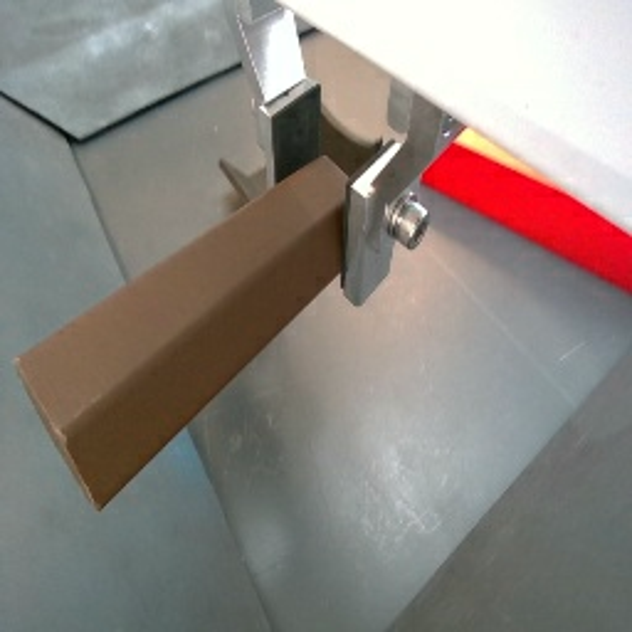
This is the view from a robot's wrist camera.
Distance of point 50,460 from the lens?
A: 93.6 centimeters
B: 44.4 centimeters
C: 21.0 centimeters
C
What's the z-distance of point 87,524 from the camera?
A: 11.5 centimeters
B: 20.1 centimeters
B
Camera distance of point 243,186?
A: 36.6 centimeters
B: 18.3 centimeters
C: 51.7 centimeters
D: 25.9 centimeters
A
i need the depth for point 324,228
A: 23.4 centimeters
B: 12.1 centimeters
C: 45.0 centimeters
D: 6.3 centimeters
B
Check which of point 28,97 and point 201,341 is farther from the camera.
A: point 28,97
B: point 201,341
A
